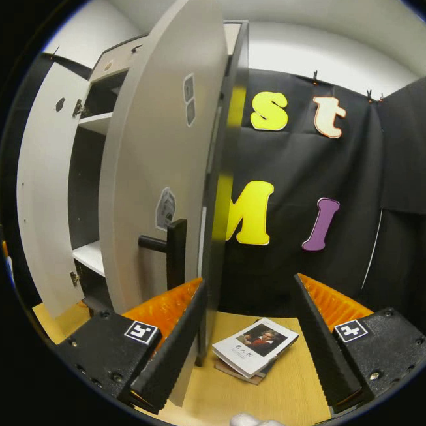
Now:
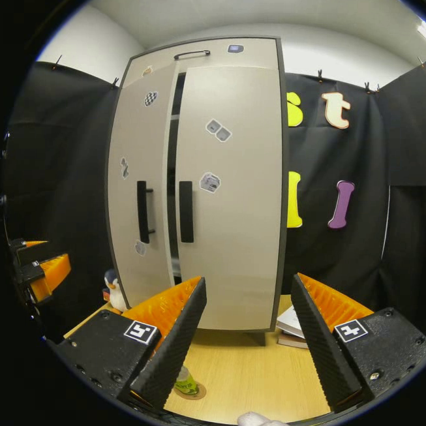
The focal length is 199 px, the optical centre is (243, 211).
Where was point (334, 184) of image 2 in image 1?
[314, 201]
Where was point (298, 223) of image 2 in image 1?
[264, 241]
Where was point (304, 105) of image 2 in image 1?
[290, 107]
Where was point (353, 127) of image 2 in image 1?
[347, 138]
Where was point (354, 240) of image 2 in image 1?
[332, 265]
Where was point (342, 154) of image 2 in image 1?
[328, 168]
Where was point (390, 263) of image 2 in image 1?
[370, 293]
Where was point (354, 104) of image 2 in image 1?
[351, 112]
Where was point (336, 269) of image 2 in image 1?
hidden
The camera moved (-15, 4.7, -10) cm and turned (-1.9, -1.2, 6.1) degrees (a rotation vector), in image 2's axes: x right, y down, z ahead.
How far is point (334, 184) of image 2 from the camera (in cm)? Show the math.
In image 1: (314, 201)
Lens distortion: too large to triangulate
Estimated depth ≈ 100.8 cm
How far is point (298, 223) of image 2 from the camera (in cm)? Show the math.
In image 1: (264, 241)
Lens distortion: too large to triangulate
Estimated depth ≈ 103.5 cm
